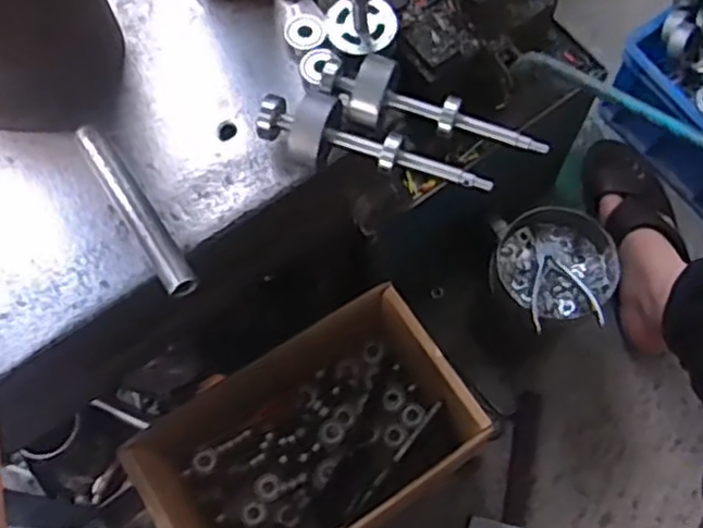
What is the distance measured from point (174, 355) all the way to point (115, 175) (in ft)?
1.30

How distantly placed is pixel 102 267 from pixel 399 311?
32.8 centimetres

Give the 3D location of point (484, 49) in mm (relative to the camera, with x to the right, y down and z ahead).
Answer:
(126, -200, 703)

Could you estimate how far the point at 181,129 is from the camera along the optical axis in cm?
56.4

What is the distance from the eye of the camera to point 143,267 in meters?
0.52

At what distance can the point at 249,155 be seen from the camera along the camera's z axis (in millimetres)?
554

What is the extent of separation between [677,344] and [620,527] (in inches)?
10.77

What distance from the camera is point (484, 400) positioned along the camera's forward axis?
0.94 meters

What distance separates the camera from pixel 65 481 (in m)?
0.89

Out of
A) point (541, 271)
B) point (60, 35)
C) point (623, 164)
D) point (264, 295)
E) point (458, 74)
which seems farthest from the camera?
point (623, 164)

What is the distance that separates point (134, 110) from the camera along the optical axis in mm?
567

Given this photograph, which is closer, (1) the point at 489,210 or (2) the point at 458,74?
(2) the point at 458,74

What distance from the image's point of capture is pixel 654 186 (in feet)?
3.37

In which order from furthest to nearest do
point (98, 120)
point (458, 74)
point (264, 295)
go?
point (264, 295)
point (458, 74)
point (98, 120)

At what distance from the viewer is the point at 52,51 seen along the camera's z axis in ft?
1.62

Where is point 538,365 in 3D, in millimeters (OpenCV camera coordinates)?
(241, 131, 949)

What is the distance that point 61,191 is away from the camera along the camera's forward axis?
21.62 inches

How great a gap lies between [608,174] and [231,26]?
1.972ft

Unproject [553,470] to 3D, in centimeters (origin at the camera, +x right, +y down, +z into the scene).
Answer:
(25.0, 25.6, 90.4)

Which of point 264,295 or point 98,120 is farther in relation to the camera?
point 264,295

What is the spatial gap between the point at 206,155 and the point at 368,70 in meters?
0.13

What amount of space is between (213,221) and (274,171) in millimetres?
57

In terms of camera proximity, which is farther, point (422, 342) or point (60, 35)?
point (422, 342)
